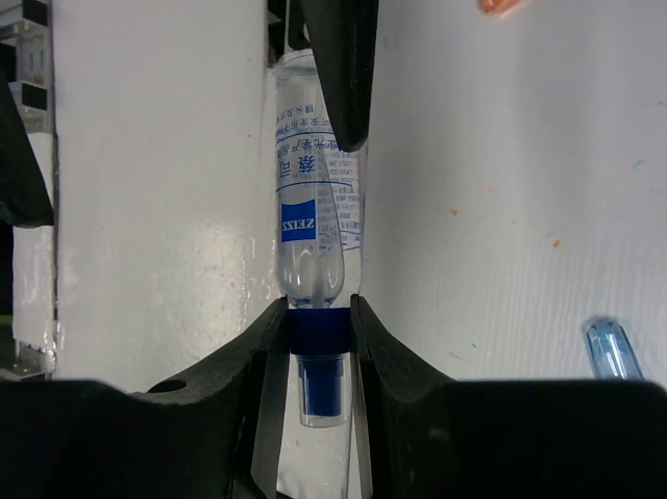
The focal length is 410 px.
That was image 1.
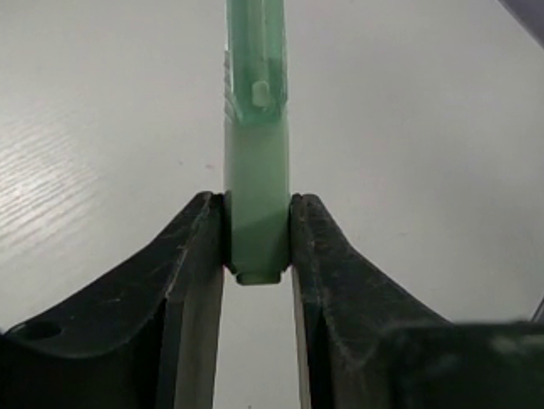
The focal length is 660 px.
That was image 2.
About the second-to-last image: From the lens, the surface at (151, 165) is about 47.8 cm away.
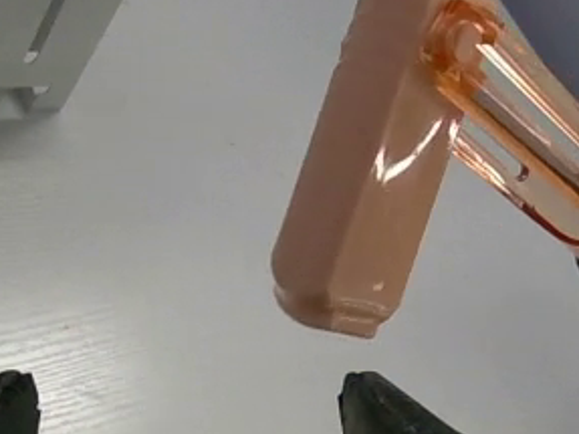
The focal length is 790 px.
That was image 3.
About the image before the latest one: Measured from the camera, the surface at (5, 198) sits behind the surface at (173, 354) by 22.7 cm.
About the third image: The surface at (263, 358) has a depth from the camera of 38.0 cm.
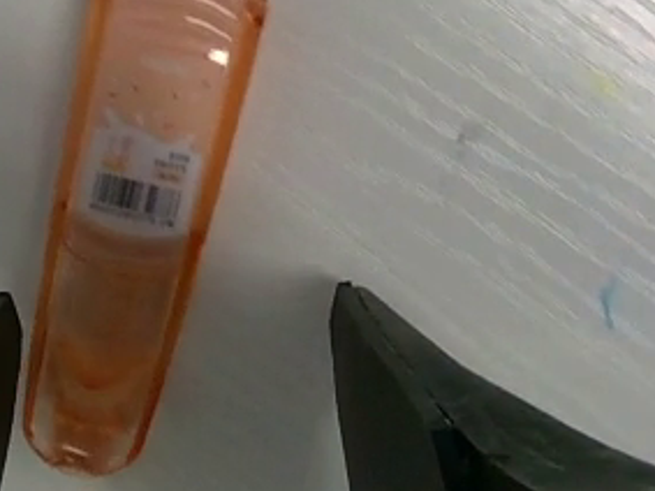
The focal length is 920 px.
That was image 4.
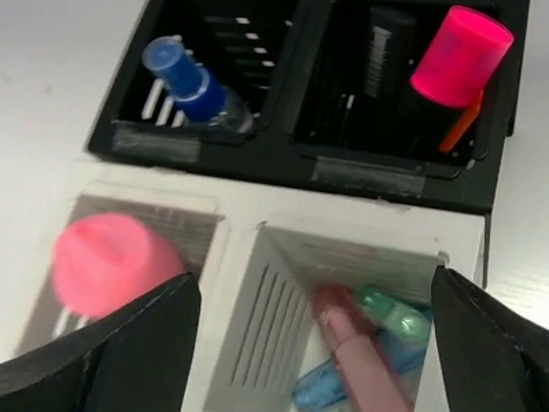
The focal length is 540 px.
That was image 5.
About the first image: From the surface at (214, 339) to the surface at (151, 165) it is 21.6 cm.
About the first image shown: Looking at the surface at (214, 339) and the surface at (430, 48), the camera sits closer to the surface at (430, 48).
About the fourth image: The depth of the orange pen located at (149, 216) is 13.8 cm.
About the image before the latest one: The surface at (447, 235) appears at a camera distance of 15.4 cm.
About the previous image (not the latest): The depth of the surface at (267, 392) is 15.8 cm.
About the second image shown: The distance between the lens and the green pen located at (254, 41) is 13.0 cm.
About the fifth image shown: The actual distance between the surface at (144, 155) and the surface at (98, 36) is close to 28.5 cm.
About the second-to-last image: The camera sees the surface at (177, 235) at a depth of 14.1 cm.
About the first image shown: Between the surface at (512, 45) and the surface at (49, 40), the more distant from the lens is the surface at (49, 40).
